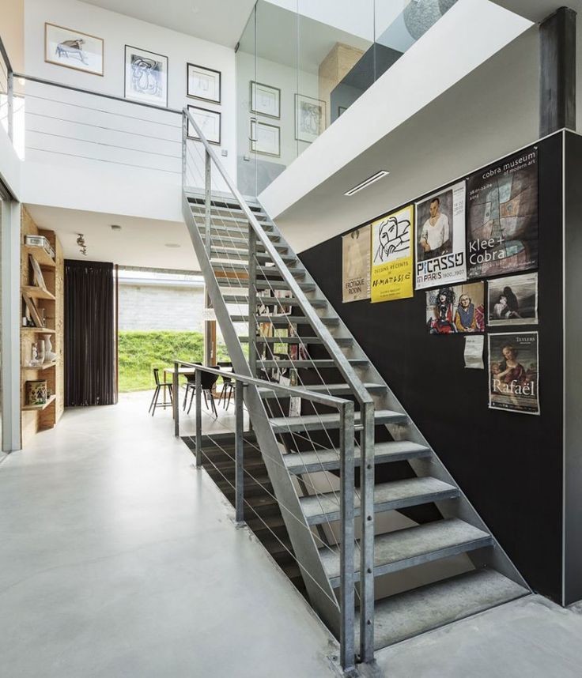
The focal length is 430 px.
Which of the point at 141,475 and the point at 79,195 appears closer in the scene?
the point at 141,475

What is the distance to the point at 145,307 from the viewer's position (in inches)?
395

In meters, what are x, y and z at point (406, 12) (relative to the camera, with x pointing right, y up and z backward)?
(0.85, 2.39, -3.13)

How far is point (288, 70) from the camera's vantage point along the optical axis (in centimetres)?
497

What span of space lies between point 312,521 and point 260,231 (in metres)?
1.67

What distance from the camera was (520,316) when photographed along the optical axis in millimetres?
2010

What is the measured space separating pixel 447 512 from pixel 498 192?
176cm

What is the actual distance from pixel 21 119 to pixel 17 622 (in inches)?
253

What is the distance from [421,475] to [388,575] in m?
0.76

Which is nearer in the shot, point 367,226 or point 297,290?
point 297,290

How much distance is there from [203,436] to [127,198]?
2890 mm

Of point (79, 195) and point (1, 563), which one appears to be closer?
point (1, 563)

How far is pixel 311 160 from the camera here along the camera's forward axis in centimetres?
436

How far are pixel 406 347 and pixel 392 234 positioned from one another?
0.77 metres

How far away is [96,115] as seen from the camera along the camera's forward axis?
239 inches

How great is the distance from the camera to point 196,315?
407 inches

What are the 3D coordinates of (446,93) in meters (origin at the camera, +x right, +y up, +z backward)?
(0.97, 1.53, -2.68)

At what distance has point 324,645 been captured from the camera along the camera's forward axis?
156cm

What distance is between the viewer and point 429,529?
7.39ft

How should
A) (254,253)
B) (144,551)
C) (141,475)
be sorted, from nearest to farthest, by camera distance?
(144,551), (254,253), (141,475)

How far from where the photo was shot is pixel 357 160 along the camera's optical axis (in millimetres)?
3646

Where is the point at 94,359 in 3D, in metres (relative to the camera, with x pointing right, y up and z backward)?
(-3.63, -0.37, -7.91)

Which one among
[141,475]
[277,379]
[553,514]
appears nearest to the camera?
[553,514]
